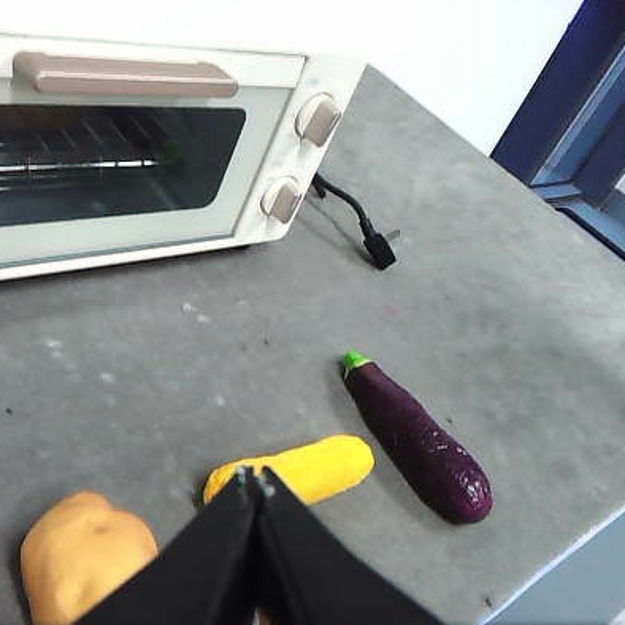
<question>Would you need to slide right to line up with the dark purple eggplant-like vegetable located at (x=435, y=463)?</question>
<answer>Yes.</answer>
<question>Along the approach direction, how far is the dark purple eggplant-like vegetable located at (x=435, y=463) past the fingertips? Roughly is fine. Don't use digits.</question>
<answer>Three hundred forty-five millimetres.</answer>
